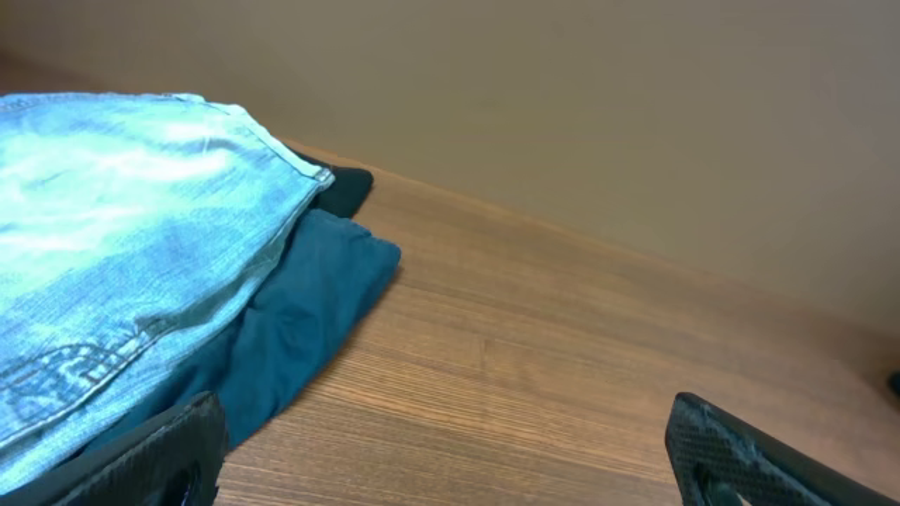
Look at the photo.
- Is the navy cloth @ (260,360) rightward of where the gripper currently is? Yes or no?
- no
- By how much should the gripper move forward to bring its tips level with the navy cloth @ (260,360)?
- 156 mm
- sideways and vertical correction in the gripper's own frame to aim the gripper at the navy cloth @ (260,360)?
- left 119 mm, then down 113 mm
